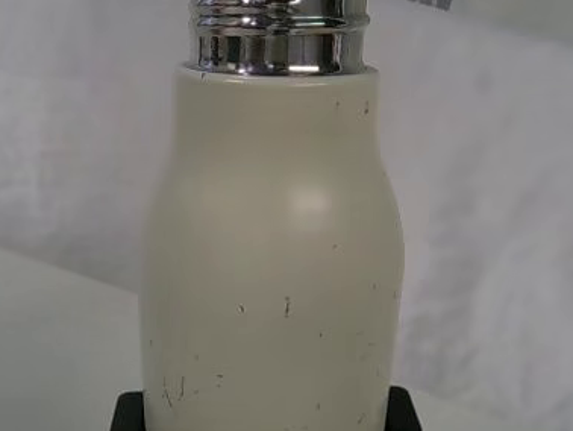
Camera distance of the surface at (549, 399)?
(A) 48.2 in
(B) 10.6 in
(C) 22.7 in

C

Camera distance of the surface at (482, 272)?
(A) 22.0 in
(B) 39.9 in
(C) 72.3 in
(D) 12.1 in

A

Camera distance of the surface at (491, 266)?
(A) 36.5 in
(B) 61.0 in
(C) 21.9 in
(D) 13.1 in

C

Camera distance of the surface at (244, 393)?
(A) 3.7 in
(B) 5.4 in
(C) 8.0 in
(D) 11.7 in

B

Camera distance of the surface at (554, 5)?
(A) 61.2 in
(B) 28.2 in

B

